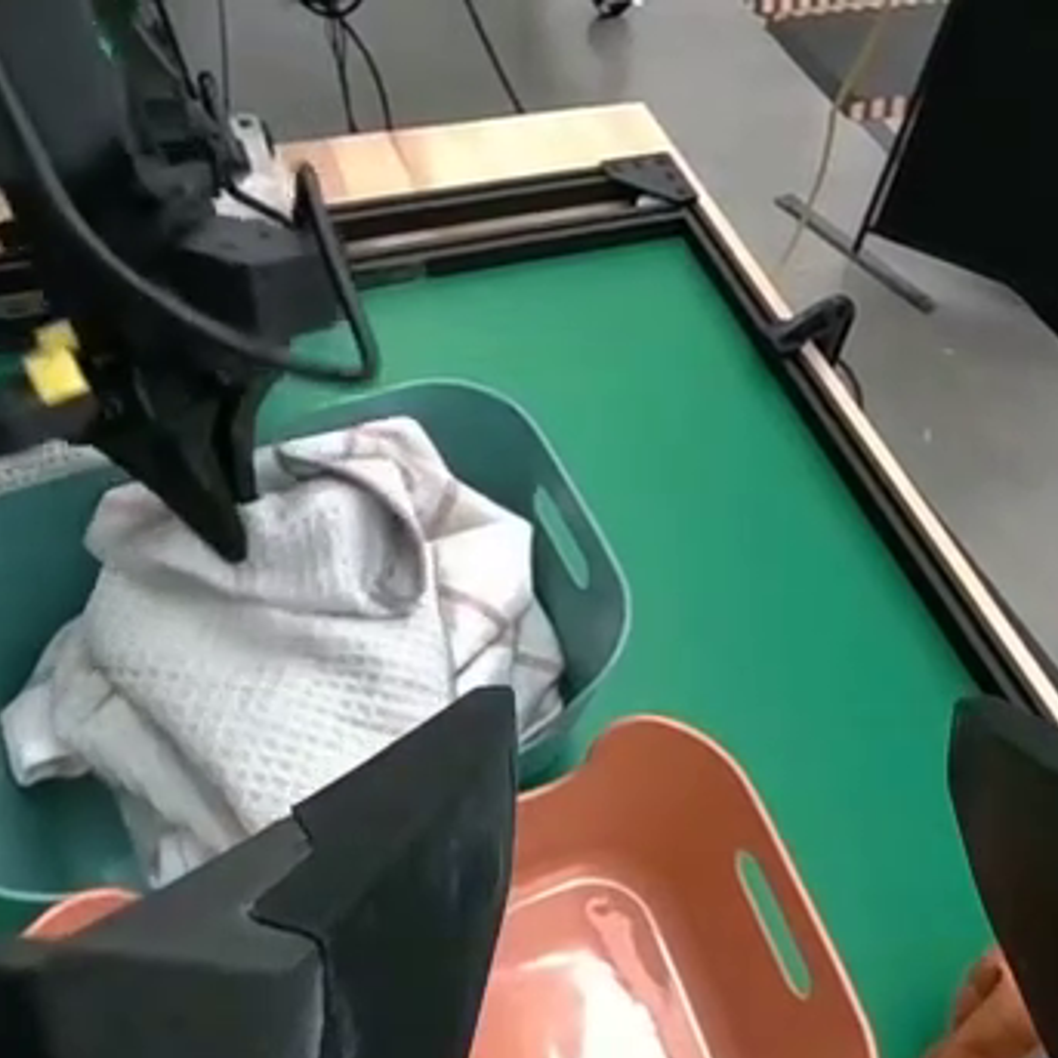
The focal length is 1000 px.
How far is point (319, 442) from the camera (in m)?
0.457
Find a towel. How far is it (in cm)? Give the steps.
Location: (235, 677)
Opposite edges: (8, 739), (530, 525)
Apparent size = √((530 − 8)² + (739 − 525)²) = 564 px
Actual size ≈ 24.7 cm
Depth = focal length × actual size ÷ apparent size = 1000 × 24.7 ÷ 564 = 43.8 cm
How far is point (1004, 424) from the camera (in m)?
2.030
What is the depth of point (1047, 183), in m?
2.013
